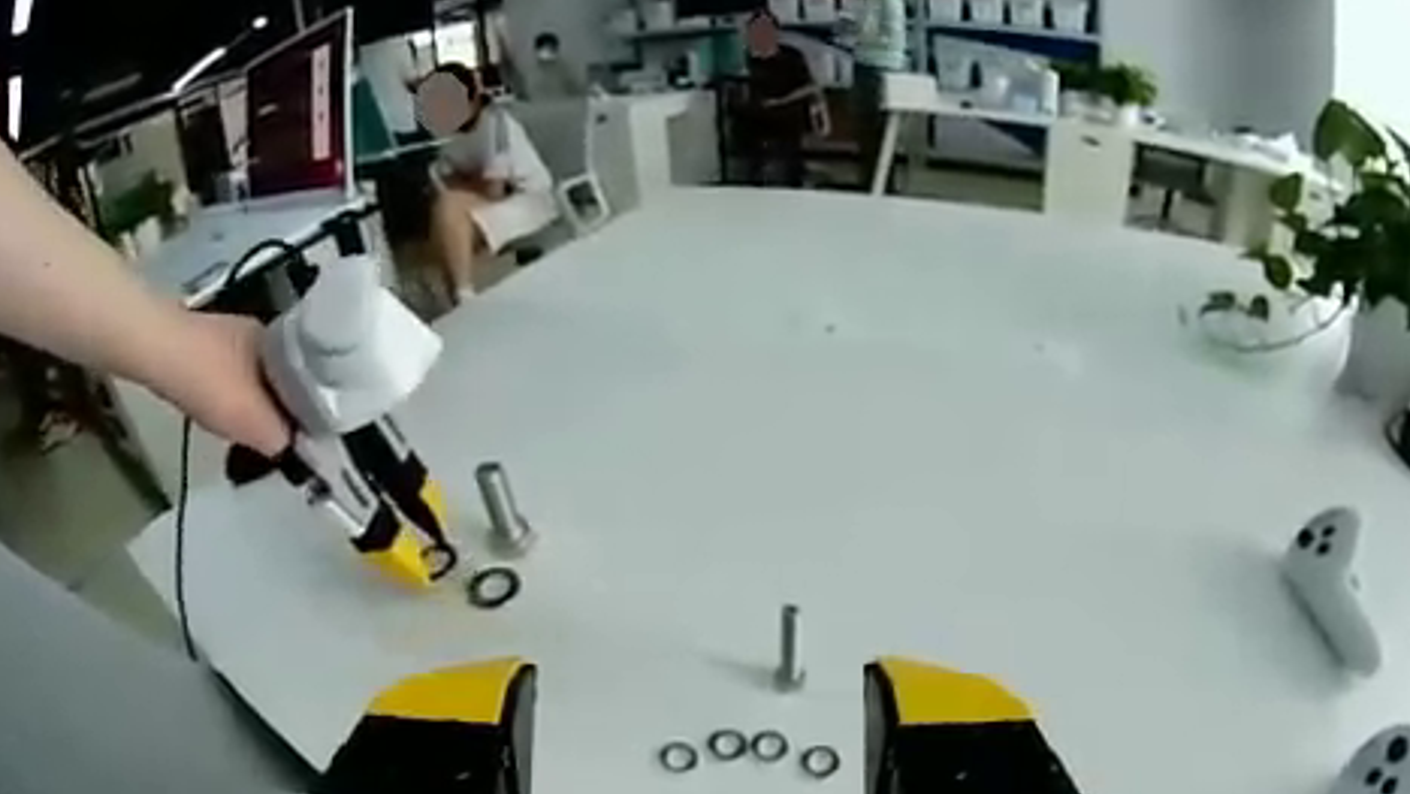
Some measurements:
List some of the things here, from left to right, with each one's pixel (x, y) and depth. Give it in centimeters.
1. computer monitor: [300, 89], 68.3 cm
2. black ring: [493, 587], 38.6 cm
3. metal bolt: [511, 535], 40.4 cm
4. metal bolt: [789, 674], 29.8 cm

